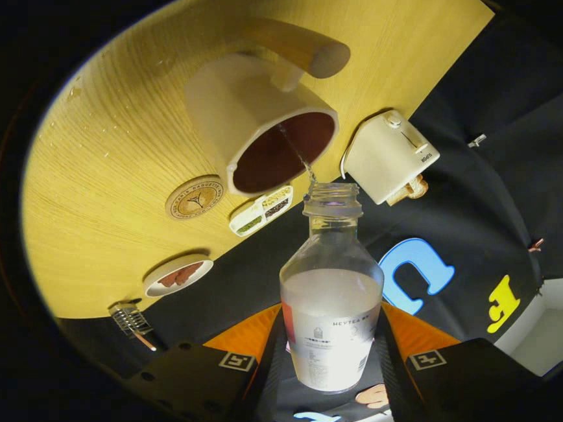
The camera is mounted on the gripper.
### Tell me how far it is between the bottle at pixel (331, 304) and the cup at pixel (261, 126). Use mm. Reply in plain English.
The bottle at pixel (331, 304) and the cup at pixel (261, 126) sit about 94 millimetres from each other.

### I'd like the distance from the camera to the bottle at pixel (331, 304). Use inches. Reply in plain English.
The range from the camera to the bottle at pixel (331, 304) is 3.6 inches.

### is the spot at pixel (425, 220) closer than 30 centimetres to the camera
no

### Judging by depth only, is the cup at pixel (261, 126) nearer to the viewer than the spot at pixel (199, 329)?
yes

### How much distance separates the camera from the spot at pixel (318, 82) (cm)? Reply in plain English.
Along the camera's viewing axis, the spot at pixel (318, 82) is 20.8 centimetres out.

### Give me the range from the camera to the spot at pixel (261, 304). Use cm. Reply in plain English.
The spot at pixel (261, 304) has a depth from the camera of 67.0 centimetres.

